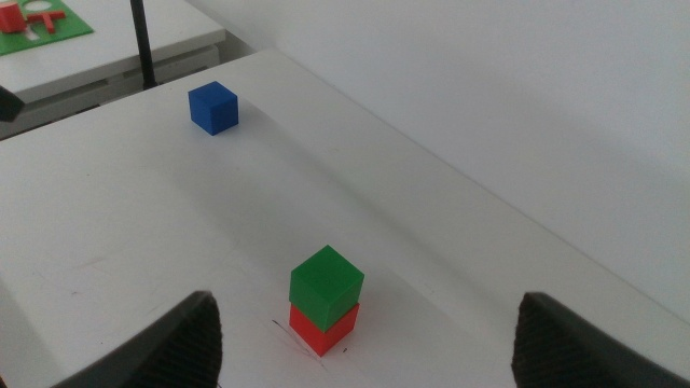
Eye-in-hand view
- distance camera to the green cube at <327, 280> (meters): 0.444
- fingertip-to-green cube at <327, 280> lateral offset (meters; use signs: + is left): 0.022
